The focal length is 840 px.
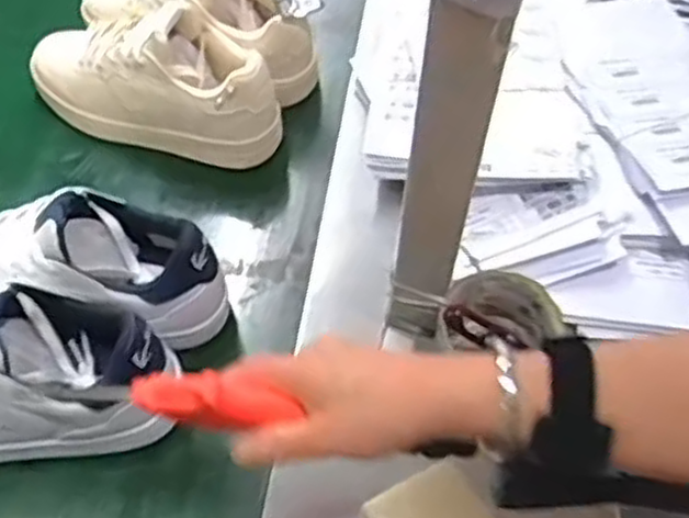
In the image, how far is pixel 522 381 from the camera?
0.42 meters

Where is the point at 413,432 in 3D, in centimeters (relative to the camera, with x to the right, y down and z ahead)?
(3.3, 8.6, 42.1)

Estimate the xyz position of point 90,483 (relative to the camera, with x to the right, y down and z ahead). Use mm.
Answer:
(-189, 167, 611)

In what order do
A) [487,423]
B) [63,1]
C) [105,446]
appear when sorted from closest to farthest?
[487,423] < [105,446] < [63,1]

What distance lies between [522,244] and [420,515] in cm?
22.9

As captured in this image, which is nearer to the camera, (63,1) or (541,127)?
(541,127)

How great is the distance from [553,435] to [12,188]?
553 millimetres

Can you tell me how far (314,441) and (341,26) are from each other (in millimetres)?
566

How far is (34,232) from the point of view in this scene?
58.3 centimetres

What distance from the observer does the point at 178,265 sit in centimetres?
60.5

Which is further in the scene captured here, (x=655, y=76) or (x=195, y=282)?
(x=655, y=76)

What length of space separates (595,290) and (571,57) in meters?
0.24

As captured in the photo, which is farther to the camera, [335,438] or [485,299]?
[485,299]

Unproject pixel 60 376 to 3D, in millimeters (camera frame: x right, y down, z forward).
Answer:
(-207, 86, 598)

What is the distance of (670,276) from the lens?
0.68 metres

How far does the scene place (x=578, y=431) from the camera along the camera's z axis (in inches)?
16.09

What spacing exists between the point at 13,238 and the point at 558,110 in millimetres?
457

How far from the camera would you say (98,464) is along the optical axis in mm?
612

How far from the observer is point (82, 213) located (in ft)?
2.03

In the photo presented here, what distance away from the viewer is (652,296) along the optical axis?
2.182 ft

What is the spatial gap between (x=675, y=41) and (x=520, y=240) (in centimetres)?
29.6

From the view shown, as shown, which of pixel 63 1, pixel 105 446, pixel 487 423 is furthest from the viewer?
pixel 63 1

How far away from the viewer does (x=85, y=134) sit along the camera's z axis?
79.2 cm
